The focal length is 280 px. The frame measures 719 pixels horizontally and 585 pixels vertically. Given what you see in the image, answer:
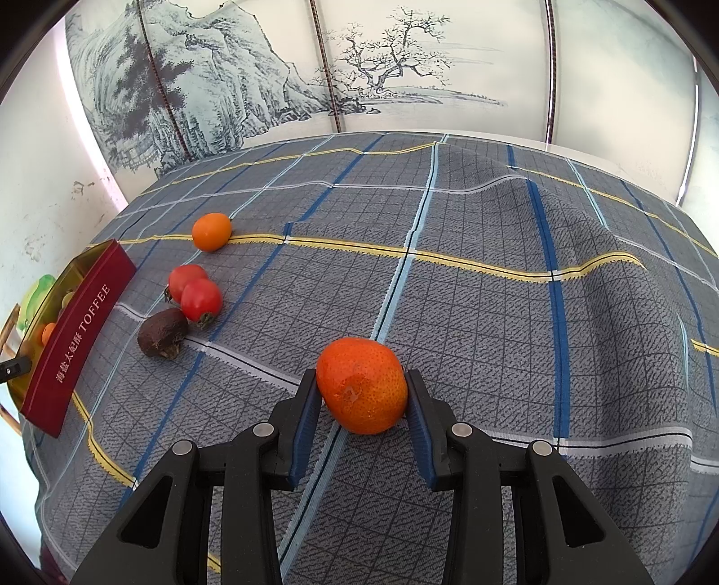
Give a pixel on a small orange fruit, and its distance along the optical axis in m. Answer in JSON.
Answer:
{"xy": [362, 387], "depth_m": 0.095}

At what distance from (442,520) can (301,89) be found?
74.7cm

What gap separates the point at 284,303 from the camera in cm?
17.4

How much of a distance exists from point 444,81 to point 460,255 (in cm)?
50.0

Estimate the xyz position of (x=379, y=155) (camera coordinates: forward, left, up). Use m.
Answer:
(0.333, -0.026, 0.200)

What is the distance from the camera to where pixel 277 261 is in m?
0.205

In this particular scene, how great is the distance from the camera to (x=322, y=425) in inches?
4.76

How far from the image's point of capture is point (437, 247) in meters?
0.189

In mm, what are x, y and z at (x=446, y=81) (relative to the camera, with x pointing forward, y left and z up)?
(415, -177, 462)

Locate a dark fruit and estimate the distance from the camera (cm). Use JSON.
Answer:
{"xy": [163, 333], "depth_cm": 14.3}

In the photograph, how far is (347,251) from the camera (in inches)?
7.89

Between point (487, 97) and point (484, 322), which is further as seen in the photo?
point (487, 97)

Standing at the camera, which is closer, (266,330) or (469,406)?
(469,406)

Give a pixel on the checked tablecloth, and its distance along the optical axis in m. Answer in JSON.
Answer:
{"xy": [494, 315], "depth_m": 0.145}

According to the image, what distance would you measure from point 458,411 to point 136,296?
302 millimetres

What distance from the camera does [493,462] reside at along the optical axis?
0.060 m

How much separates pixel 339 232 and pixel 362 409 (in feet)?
0.515

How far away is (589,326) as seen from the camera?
119 millimetres

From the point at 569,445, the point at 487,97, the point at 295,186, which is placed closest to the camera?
the point at 569,445

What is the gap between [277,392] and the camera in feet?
0.441
